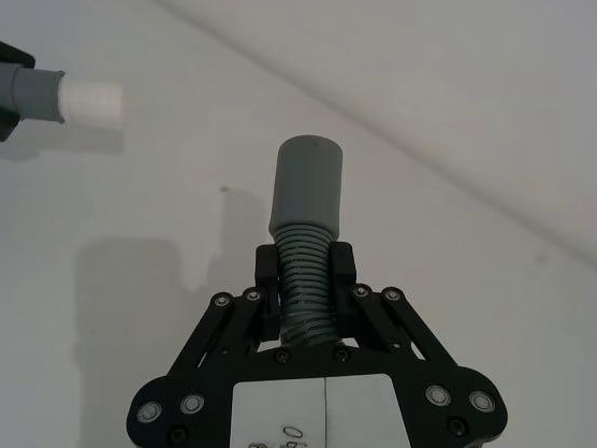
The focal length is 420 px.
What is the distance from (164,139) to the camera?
243 millimetres

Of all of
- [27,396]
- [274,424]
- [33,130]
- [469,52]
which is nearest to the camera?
[274,424]

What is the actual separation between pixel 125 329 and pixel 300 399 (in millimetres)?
112

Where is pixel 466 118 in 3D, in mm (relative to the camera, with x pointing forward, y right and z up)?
(343, 136, 86)

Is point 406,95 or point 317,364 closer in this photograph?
point 317,364

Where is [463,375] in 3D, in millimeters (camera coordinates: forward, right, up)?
(110, 42, -39)

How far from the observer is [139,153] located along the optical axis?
23.3 cm

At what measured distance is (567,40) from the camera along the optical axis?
0.954 ft

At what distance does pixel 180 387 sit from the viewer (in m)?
0.106

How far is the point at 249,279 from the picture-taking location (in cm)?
21.3

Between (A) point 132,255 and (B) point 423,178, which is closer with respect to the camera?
(A) point 132,255

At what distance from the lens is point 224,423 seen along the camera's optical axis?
9.7 cm

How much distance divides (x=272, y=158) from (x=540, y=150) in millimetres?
227

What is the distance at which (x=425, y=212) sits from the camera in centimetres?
28.3

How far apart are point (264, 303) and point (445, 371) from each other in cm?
6.2

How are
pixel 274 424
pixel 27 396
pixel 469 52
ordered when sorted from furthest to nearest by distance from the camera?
pixel 469 52 → pixel 27 396 → pixel 274 424

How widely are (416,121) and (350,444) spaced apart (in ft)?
1.010

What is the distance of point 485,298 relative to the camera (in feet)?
0.849

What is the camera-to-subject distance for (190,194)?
227mm

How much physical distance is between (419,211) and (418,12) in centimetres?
15.2

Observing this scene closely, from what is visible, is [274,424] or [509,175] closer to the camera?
[274,424]

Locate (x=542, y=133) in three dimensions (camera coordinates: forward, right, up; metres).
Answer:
(0.334, 0.193, 0.071)

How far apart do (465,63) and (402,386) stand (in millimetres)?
289
